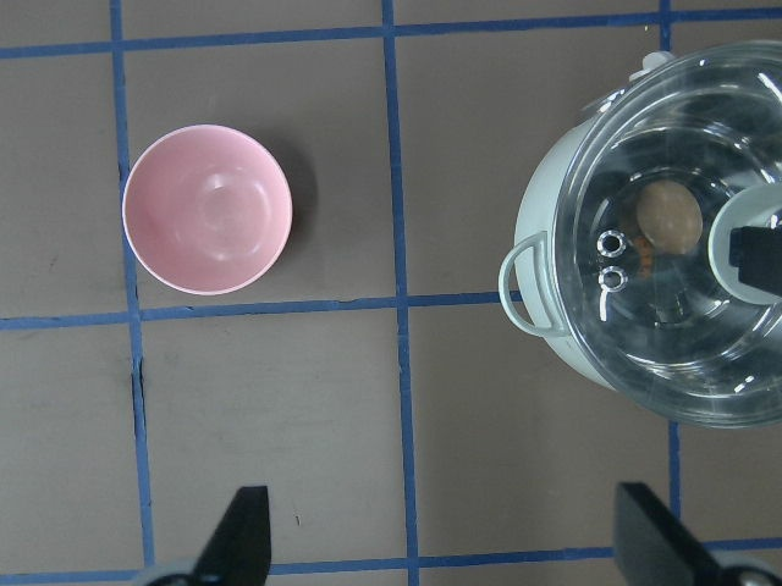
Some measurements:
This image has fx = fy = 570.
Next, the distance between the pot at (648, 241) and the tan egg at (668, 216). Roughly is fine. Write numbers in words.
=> Two centimetres
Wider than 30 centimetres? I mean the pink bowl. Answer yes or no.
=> No
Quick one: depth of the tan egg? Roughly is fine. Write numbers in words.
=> Forty-two centimetres
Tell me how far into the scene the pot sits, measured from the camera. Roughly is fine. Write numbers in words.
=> Forty-four centimetres
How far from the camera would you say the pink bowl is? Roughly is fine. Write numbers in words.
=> Fifty centimetres
